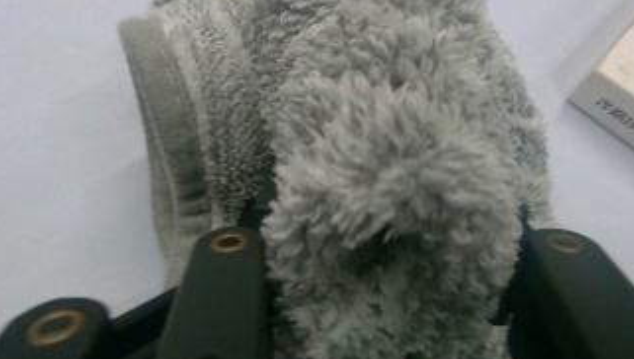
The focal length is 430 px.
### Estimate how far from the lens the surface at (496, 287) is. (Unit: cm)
7 centimetres

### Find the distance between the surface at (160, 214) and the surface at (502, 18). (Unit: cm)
13 centimetres

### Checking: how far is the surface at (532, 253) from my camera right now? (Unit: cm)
7 centimetres

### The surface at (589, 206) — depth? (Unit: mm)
125 millimetres

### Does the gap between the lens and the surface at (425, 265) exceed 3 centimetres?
yes

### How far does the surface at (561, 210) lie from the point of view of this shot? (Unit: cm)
13 centimetres

